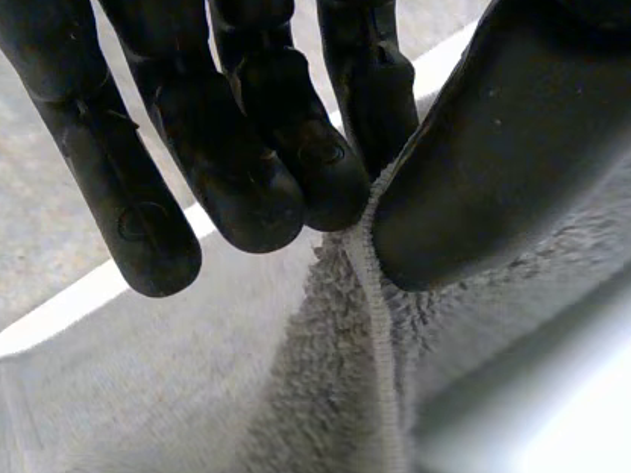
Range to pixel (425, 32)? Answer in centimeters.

89

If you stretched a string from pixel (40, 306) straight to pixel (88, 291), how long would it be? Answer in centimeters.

7

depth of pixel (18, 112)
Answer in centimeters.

59

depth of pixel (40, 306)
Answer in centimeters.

60

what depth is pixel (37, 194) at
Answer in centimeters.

60

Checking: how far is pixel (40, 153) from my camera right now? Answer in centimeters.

60

